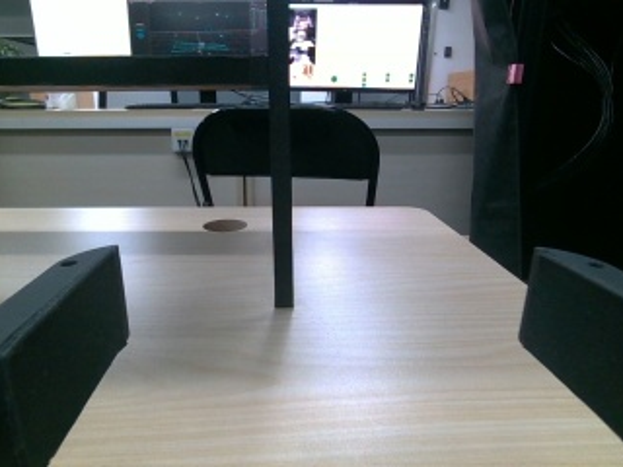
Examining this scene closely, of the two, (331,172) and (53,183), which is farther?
(53,183)

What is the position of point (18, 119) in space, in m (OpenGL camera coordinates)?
(-0.916, 0.357, -1.258)

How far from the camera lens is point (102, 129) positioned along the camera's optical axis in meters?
1.27

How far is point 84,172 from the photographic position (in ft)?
4.29

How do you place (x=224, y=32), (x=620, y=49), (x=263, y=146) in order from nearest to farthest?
(x=263, y=146) → (x=620, y=49) → (x=224, y=32)

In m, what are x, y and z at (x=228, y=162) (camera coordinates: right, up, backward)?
(-0.169, 0.144, -0.852)

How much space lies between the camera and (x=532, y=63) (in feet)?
3.86

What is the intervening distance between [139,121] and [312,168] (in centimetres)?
69.4

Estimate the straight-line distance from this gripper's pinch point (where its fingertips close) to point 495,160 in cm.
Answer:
121.7

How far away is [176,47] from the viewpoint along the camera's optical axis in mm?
1757

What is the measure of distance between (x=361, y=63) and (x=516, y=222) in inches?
39.26

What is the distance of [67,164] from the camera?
4.275ft

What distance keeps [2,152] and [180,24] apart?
34.49 inches

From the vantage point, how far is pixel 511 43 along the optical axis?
1200 mm

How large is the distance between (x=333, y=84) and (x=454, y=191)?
2.411 feet

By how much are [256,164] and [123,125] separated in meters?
0.65

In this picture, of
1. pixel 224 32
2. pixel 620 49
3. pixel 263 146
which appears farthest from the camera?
pixel 224 32

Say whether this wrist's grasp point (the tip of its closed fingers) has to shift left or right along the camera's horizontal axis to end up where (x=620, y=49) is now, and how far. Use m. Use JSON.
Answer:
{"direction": "right", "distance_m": 0.804}

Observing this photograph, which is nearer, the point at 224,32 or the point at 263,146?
the point at 263,146

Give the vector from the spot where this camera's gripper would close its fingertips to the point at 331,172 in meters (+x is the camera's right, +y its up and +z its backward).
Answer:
(0.040, 0.133, -0.771)

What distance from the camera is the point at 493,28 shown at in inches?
48.05

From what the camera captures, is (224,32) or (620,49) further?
(224,32)

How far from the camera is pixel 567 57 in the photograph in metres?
1.20

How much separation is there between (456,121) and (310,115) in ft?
2.44

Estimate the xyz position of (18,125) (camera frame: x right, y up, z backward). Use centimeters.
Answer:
(-92.1, 34.0, -126.5)

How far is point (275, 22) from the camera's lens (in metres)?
0.17
